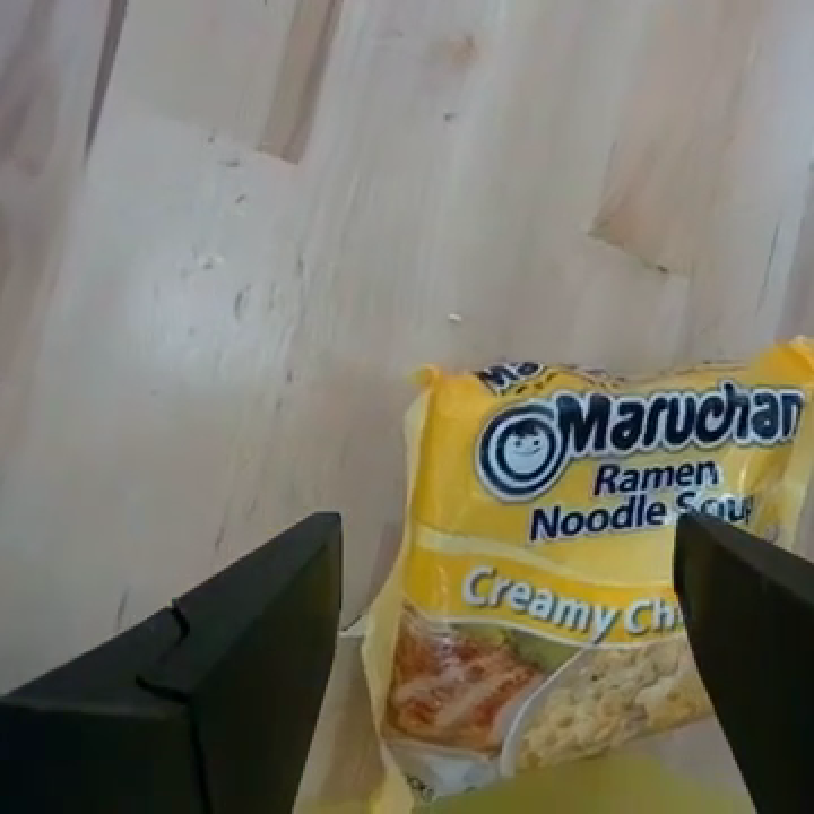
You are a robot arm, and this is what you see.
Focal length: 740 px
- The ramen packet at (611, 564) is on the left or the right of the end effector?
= right
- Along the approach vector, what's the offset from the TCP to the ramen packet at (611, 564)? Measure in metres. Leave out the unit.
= 0.059
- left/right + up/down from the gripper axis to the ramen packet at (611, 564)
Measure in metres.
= right 0.029 / down 0.040
